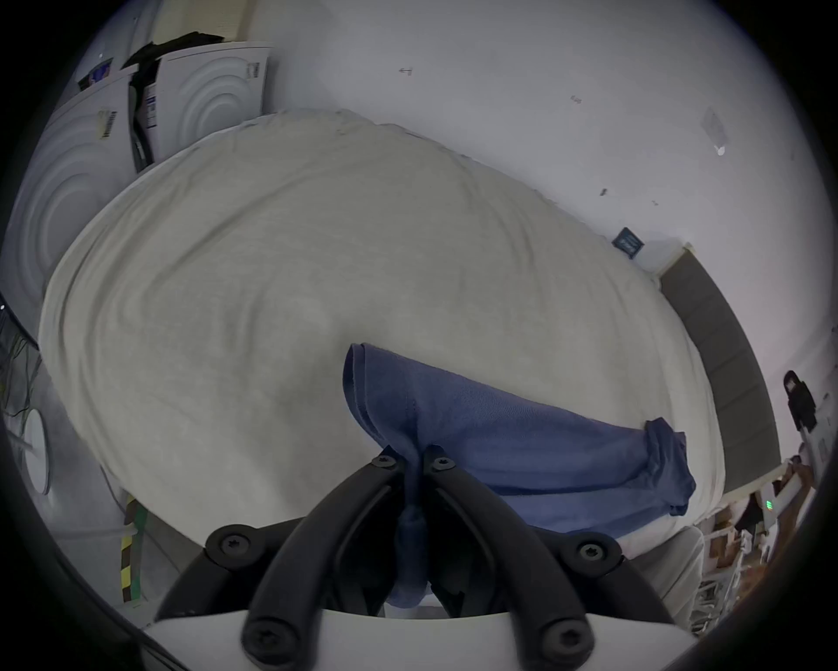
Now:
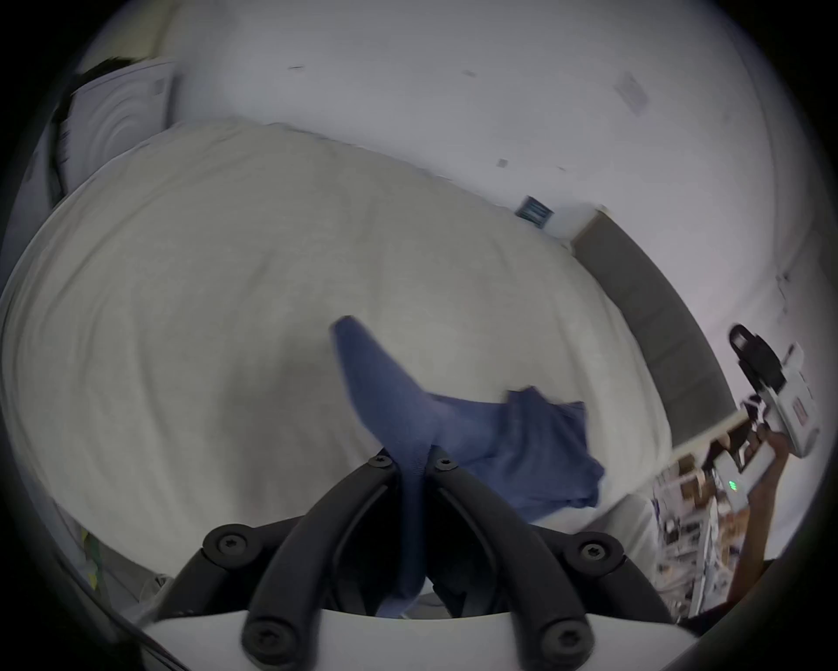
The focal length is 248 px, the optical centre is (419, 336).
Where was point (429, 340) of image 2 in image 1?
[578, 346]
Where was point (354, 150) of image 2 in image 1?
[475, 162]
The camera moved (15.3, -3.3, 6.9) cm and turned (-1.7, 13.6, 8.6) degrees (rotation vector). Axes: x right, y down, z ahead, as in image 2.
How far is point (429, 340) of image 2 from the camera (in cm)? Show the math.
Match in image 1: (578, 346)
Lens distortion: too large to triangulate
Depth ≈ 32.8 cm
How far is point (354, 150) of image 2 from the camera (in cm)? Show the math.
Match in image 1: (475, 162)
Lens distortion: too large to triangulate
Depth ≈ 70.6 cm
